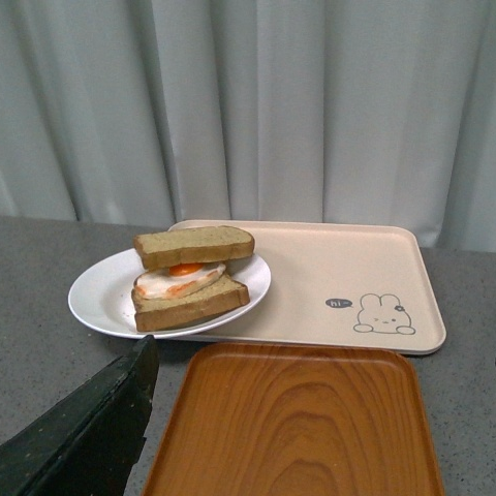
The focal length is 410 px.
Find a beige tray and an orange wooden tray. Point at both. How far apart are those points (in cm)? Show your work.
Beige tray: pixel (368, 258), depth ≈ 58.3 cm
Orange wooden tray: pixel (290, 423), depth ≈ 36.0 cm
Difference across the image ≈ 18.0 cm
Depth difference = 58.3 − 36.0 = 22.3 cm
Distance = √(difference across the image² + depth difference²) = √(18.0² + 22.3²) = 28.7 cm
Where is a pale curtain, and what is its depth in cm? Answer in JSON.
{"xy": [285, 103], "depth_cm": 54.4}
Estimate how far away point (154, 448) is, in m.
0.34
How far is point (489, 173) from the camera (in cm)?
57.1
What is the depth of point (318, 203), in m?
0.63
